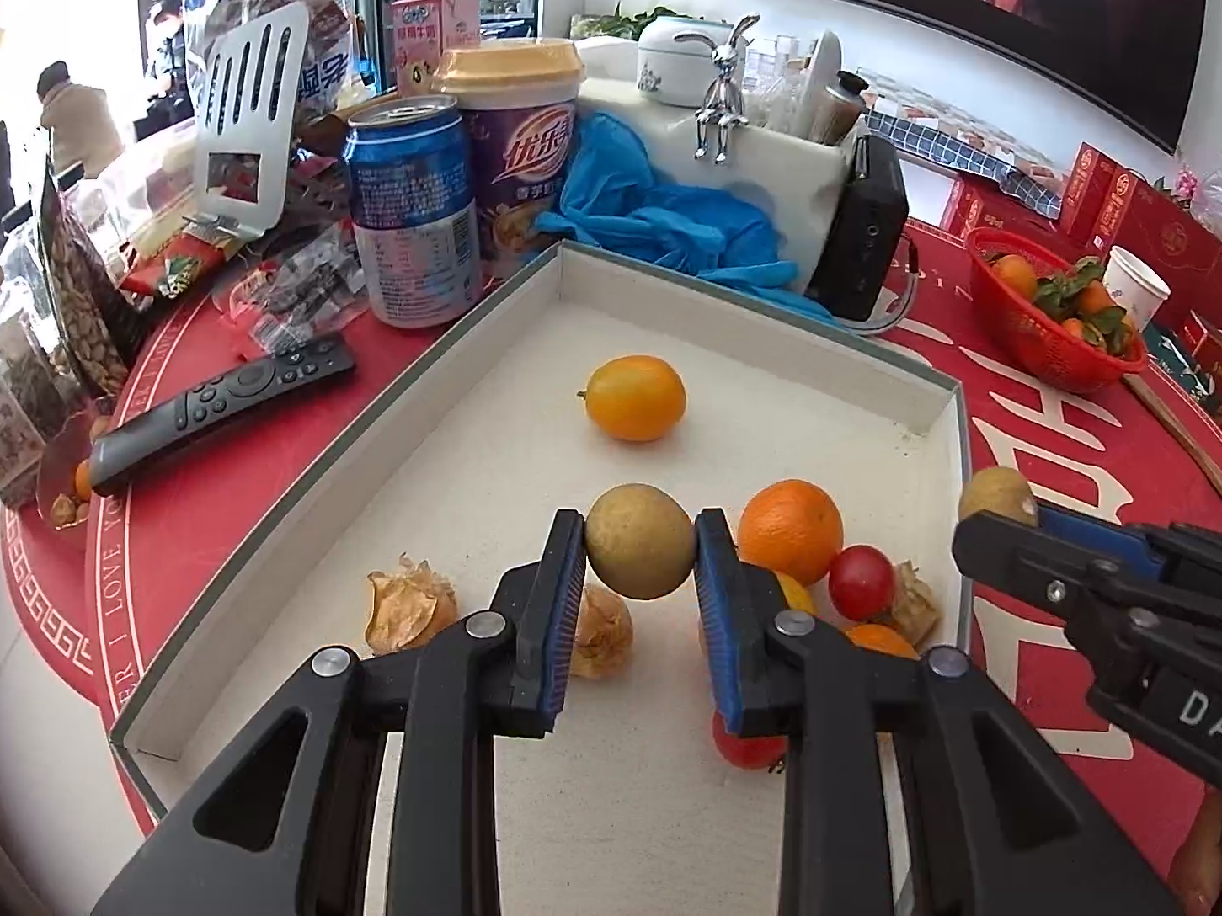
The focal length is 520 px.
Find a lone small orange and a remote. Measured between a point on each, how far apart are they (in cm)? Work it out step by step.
Lone small orange: at (635, 396), depth: about 18.6 cm
Remote: at (221, 403), depth: about 17.9 cm
Offset across the image: about 18.7 cm
Depth offset = 18.6 - 17.9 = 0.7 cm
Distance = sqrt(offset across the image^2 + depth offset^2) = sqrt(18.7^2 + 0.7^2) = 18.7 cm
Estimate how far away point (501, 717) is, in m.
0.066
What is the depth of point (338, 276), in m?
0.254
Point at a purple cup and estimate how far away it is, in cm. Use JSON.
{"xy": [524, 151], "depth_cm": 23.5}
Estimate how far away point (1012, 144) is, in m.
1.161
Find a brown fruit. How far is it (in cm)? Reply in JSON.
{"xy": [639, 551], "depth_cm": 10.5}
